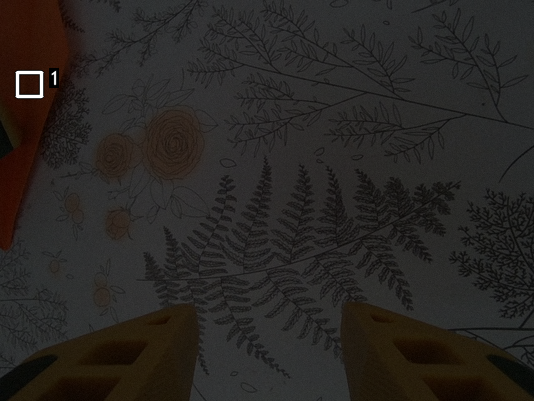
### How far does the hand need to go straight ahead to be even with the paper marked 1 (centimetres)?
15.2 centimetres

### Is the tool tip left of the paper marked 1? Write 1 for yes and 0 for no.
0

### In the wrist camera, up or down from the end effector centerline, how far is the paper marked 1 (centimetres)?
up 4.6 centimetres

